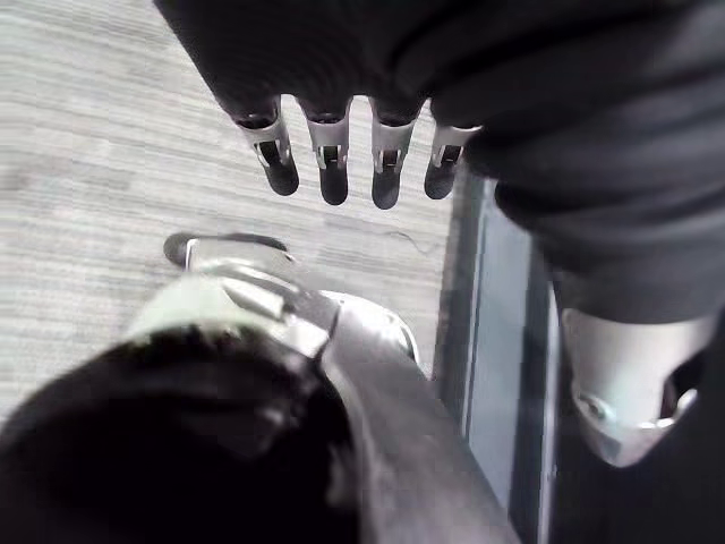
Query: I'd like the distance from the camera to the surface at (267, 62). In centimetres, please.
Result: 8 centimetres, roughly.
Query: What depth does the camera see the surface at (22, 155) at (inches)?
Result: I'd say 20 inches.
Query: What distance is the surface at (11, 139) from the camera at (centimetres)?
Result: It's roughly 49 centimetres from the lens.
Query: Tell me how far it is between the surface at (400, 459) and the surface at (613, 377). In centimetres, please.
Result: Just about 9 centimetres.
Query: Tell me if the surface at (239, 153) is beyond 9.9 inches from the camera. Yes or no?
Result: yes
